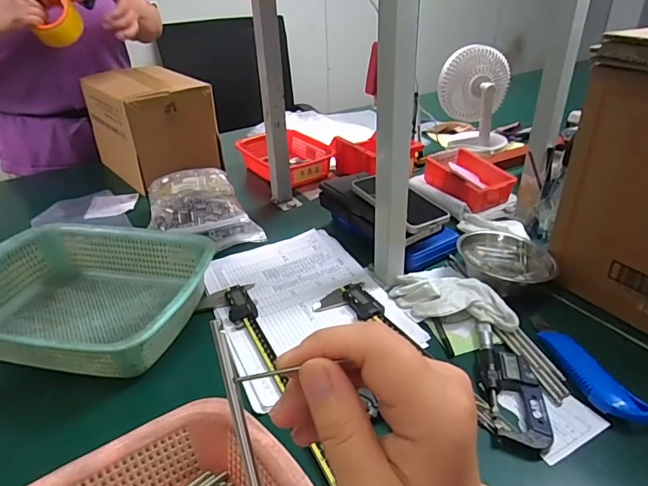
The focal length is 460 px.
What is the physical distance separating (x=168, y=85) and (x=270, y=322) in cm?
55.6

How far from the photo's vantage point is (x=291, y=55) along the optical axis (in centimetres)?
184.8

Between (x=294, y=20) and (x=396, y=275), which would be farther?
(x=294, y=20)

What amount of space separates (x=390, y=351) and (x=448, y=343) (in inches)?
15.35

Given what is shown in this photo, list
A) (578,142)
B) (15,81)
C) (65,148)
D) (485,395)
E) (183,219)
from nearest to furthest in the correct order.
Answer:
(485,395), (578,142), (183,219), (15,81), (65,148)

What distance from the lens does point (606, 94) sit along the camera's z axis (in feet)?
1.558

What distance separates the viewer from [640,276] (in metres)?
0.515

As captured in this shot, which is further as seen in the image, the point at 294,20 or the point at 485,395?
the point at 294,20

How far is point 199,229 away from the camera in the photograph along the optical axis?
697 mm

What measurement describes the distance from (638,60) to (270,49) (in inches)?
19.15

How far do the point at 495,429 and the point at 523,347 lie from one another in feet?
0.396

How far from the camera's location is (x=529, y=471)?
1.321 feet

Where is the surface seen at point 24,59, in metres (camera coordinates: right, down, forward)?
(-0.586, -0.358, 0.906)

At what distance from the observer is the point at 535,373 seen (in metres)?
0.481

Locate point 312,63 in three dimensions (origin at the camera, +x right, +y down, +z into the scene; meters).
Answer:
(-0.047, -0.719, 1.832)

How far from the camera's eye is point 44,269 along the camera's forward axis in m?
0.666

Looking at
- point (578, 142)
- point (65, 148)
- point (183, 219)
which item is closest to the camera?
point (578, 142)

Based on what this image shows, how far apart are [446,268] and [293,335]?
0.784 feet

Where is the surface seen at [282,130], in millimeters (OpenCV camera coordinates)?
(-70, -190, 780)

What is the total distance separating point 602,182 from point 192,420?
0.492 m

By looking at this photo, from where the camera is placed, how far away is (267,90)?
29.15 inches

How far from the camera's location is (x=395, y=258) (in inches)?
24.11
